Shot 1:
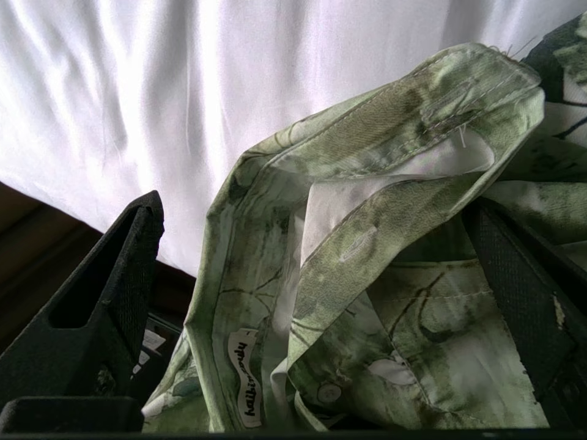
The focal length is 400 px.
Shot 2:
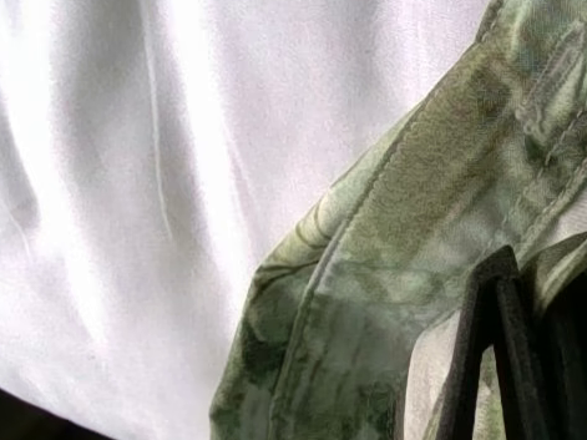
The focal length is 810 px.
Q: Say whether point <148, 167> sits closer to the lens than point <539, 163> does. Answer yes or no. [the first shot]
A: no
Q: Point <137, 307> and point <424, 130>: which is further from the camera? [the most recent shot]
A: point <137, 307>
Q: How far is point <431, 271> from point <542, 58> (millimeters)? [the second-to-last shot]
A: about 75 mm
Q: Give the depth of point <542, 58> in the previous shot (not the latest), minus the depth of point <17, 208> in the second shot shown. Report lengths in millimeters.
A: -168 mm
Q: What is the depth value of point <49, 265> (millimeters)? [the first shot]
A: about 1245 mm
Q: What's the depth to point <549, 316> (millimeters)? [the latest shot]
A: about 112 mm
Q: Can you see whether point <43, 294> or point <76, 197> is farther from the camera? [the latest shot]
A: point <43, 294>
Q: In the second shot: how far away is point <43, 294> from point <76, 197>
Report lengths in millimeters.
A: about 66 mm
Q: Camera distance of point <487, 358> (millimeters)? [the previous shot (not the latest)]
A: about 172 mm
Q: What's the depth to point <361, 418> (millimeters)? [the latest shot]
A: about 181 mm
